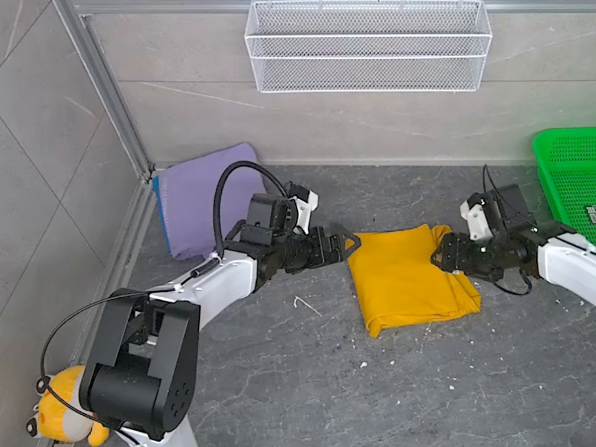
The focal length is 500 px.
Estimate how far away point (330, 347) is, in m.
0.931
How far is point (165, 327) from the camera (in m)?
0.492
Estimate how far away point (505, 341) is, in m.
0.943
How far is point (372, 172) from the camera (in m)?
1.221
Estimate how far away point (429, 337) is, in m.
0.947
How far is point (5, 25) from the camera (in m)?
0.791
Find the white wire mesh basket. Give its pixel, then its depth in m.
(288, 51), 0.900 m
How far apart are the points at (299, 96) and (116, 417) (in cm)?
77.8
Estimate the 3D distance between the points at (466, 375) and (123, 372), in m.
0.605
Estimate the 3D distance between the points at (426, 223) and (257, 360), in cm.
45.1
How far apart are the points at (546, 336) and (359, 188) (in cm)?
51.8
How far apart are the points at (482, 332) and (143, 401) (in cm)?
65.1
